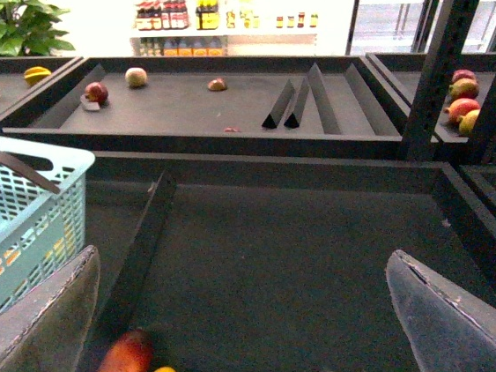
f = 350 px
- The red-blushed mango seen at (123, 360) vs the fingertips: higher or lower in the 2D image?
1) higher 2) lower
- 2) lower
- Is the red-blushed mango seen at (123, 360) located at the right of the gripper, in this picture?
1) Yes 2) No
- 2) No
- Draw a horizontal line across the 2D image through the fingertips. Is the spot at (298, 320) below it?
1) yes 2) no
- 1) yes
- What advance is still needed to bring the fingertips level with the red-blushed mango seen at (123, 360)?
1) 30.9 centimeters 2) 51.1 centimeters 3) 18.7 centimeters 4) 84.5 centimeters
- 3) 18.7 centimeters
